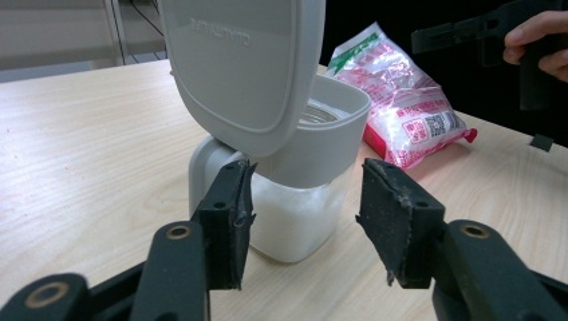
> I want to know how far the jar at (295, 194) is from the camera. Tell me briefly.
About 0.160 meters.
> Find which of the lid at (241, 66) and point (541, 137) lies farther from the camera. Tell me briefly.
point (541, 137)
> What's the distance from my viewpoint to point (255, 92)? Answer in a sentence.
I'd say 0.107 meters.
